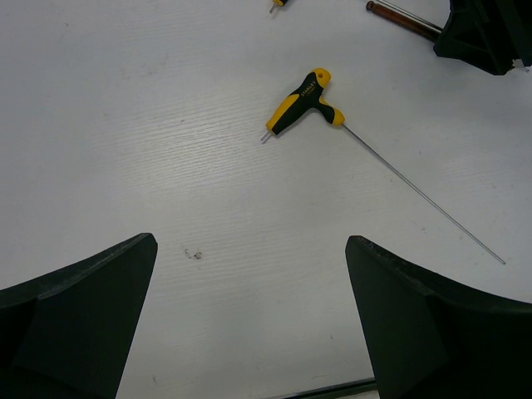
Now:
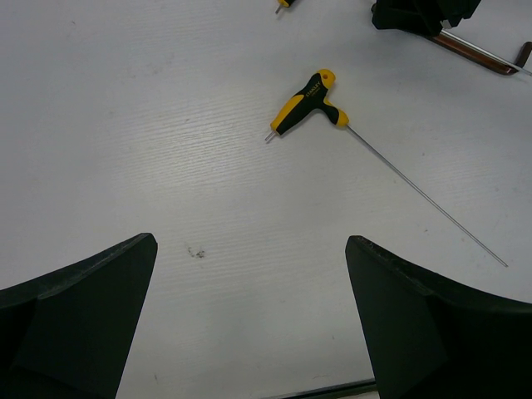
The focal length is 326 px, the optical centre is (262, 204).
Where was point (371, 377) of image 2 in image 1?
[371, 376]
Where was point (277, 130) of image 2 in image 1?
[272, 130]
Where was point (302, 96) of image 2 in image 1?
[297, 96]
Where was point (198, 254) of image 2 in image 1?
[195, 256]
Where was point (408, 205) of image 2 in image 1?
[405, 204]
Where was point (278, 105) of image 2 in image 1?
[273, 104]
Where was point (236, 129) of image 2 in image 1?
[232, 129]
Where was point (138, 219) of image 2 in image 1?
[134, 221]
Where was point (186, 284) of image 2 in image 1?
[184, 286]
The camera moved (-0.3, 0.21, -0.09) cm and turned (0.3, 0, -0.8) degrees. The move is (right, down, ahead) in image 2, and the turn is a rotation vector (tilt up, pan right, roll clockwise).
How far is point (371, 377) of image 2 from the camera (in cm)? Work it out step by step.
In image 1: (371, 376)
Lens distortion: small
Without the rotation = (371, 376) rotated by (-0.3, 0, 0.8) degrees = (369, 380)
Parallax in y = 380 - 377 = 3 px, too small to triangulate
Estimated depth ≈ 28.8 cm
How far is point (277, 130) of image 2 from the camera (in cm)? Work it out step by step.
In image 1: (272, 130)
Lens distortion: small
Without the rotation = (272, 130) rotated by (-0.3, 0, 0.8) degrees = (273, 132)
Parallax in x = 273 - 277 = -4 px, too small to triangulate
Estimated depth ≈ 30.2 cm
